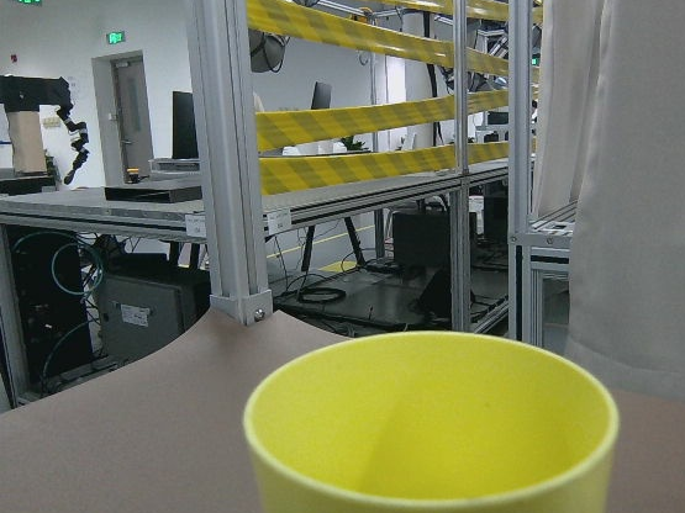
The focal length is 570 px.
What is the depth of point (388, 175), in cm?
183.2
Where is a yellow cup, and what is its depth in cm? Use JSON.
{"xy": [393, 430], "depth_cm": 16.0}
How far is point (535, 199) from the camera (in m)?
1.103
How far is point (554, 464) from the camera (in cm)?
14.0
